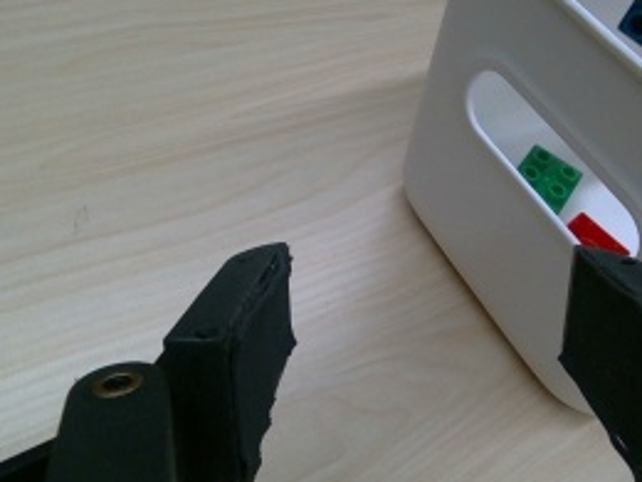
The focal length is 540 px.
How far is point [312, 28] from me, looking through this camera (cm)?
36.9
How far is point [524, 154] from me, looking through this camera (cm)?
31.4
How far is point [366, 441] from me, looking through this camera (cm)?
21.6
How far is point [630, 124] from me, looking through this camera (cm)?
13.9
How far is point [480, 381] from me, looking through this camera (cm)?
23.4
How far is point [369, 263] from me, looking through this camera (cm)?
26.5
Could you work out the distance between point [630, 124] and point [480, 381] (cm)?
13.6
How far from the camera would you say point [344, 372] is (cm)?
23.2
